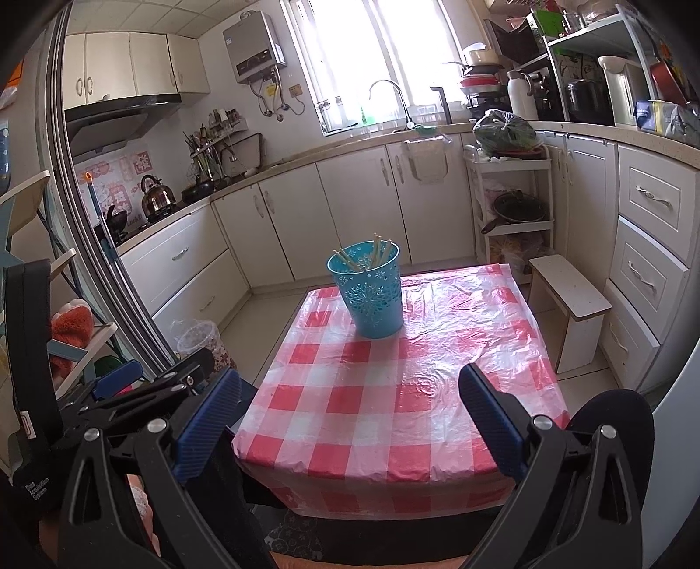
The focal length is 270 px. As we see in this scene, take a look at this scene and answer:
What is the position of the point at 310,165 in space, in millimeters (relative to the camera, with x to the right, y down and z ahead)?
(-205, -659, 1270)

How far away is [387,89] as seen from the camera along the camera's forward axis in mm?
1428

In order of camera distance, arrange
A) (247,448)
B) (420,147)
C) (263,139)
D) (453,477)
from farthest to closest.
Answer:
1. (263,139)
2. (420,147)
3. (247,448)
4. (453,477)

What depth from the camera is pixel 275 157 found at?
5.770ft

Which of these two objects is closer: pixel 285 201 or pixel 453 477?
pixel 453 477

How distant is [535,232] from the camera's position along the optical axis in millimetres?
1051

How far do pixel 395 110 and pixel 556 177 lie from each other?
45.95 inches

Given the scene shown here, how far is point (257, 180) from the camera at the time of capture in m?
1.365

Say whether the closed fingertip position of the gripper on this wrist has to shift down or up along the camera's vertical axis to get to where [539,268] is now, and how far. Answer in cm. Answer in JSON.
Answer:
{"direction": "up", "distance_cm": 12.7}

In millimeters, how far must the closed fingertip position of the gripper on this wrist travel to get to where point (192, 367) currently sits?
97

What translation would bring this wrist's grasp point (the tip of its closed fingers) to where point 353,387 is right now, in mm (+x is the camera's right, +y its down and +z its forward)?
(4, 122, 305)

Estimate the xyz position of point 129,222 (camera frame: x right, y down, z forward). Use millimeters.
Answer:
(-1497, -482, 1323)

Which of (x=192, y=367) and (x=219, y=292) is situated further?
(x=219, y=292)

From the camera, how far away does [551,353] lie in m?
0.771

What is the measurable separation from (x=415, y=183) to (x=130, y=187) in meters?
1.871

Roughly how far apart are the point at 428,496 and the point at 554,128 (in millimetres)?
1228

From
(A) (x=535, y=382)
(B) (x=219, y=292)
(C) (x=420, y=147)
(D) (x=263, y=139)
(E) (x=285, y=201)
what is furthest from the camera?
(D) (x=263, y=139)

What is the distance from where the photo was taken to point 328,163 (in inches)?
49.32

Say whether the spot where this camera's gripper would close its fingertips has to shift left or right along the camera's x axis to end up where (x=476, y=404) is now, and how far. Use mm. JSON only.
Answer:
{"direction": "right", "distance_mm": 52}

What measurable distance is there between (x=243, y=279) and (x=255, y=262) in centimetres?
17.4

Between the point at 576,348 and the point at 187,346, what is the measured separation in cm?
157.8

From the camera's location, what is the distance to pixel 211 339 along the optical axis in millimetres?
1059

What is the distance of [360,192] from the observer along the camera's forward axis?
1.305 metres

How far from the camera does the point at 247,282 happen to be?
1797 mm

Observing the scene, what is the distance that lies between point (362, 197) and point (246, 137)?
1.158m

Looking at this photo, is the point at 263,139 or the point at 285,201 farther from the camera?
the point at 263,139

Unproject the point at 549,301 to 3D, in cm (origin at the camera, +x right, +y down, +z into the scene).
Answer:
(83.6, 3.4, 90.1)
